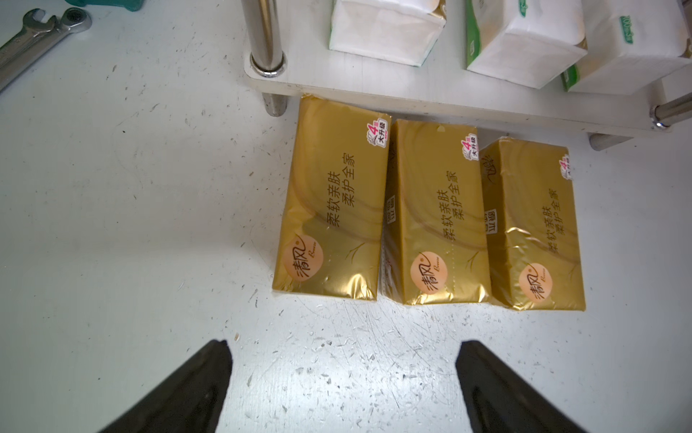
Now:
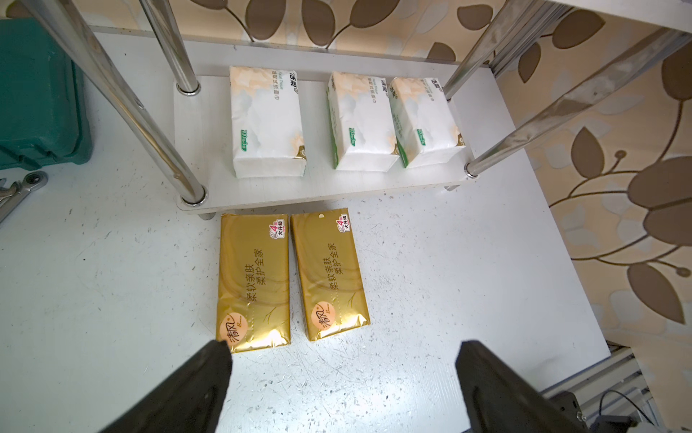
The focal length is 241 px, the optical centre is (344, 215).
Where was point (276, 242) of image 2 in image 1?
[374, 151]
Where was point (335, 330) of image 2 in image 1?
[443, 298]
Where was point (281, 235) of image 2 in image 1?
[382, 143]
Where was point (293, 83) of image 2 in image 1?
out of view
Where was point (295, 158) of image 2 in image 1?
[430, 15]
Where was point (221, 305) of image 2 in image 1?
[288, 221]
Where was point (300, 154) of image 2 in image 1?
[439, 10]
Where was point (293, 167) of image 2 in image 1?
[417, 40]
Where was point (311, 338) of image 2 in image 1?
[407, 300]
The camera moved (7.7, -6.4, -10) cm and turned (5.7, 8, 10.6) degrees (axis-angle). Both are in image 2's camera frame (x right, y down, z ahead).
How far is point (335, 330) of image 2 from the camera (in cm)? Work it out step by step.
In image 1: (443, 298)
Lens distortion: small, but non-square pixels can throw off triangulation
Depth ≈ 29.9 cm
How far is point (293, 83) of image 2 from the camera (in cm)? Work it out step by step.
In image 1: out of view, so can't triangulate
Depth ≈ 33.6 cm
